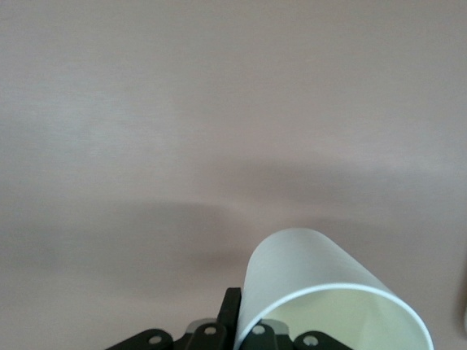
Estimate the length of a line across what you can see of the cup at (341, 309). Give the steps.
Actual span ~ 6.8 cm
Opposite edges: (241, 309), (412, 309)
Span in the image = 412 - 241 = 171 px
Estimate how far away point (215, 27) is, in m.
0.24
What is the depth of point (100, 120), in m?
0.24
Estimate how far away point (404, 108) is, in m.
0.28
